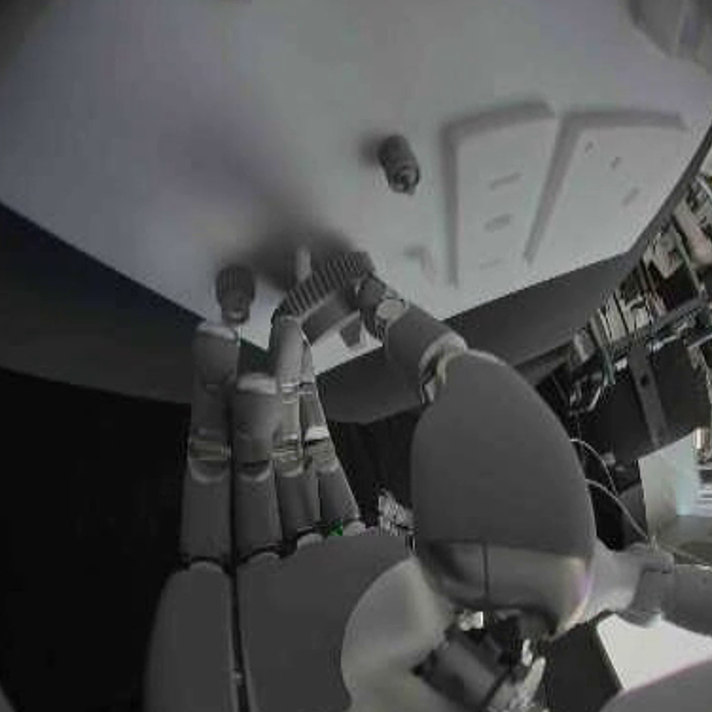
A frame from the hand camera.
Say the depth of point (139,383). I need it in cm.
20.4
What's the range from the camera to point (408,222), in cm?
13.5
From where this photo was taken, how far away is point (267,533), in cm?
7.8
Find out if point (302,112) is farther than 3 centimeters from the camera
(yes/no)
Yes
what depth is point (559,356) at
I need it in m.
0.746
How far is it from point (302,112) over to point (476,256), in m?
0.138
